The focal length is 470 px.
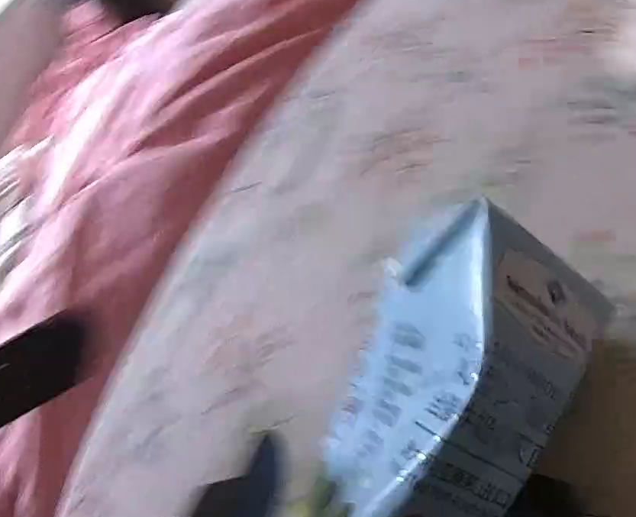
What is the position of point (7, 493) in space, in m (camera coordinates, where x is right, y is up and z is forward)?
(-0.271, -0.179, 0.295)

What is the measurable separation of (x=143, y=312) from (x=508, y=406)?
249 millimetres

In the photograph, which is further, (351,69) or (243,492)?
(351,69)

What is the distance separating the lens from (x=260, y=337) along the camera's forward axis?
19.3 cm

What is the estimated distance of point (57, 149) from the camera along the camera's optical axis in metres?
0.724

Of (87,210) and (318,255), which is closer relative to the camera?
(318,255)

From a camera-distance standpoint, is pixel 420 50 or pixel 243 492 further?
pixel 420 50

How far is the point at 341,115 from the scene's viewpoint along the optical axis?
243mm

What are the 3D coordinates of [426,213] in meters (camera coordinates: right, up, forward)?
(0.039, 0.017, 0.170)

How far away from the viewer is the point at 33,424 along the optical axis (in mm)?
296

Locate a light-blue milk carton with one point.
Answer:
(446,393)

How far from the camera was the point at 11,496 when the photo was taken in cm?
29.3

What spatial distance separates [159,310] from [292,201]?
100 mm

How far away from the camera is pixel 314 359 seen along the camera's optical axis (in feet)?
0.552

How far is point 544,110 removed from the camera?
16.0 cm

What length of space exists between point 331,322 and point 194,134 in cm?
21.0

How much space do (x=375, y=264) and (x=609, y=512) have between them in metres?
0.116

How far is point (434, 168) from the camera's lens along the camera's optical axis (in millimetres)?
180
